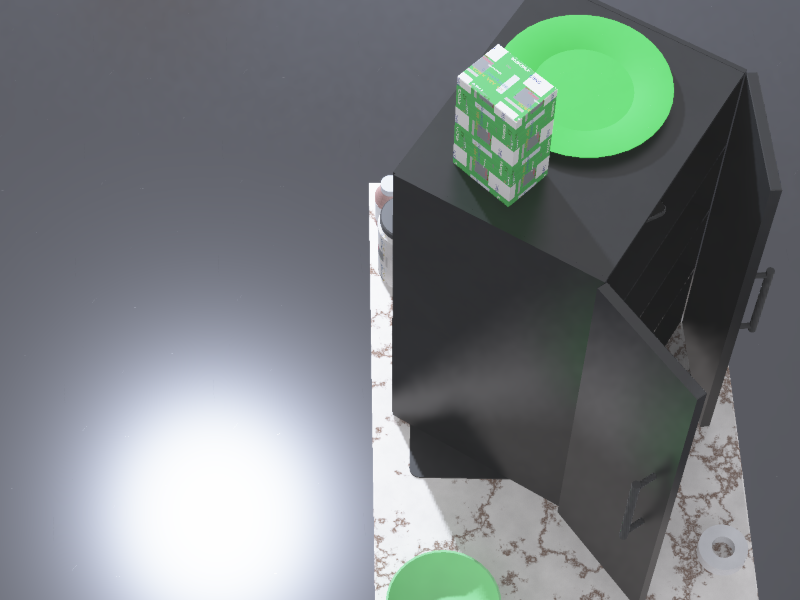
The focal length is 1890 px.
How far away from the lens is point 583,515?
2.563 meters

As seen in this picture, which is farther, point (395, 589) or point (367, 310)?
point (367, 310)

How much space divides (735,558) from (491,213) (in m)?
0.702

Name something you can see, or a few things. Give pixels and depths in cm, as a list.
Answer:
- plate [598,82]: 229.3 cm

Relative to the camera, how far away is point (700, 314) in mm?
2669

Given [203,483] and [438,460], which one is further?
[203,483]

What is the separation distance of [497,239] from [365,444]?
1.454 metres

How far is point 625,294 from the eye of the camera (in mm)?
2312

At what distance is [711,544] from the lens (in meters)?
2.607

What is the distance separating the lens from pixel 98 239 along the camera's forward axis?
3.847m

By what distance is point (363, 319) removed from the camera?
3.751m

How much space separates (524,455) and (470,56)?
168.2 cm

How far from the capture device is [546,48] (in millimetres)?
2315

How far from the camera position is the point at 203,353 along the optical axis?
3708 millimetres

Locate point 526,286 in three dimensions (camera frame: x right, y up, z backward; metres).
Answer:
(0.150, 0.016, -2.249)

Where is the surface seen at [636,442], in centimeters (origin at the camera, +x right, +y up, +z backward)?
(28.4, -17.1, -227.6)

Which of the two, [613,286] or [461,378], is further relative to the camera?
[461,378]

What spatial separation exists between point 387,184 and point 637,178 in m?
0.672
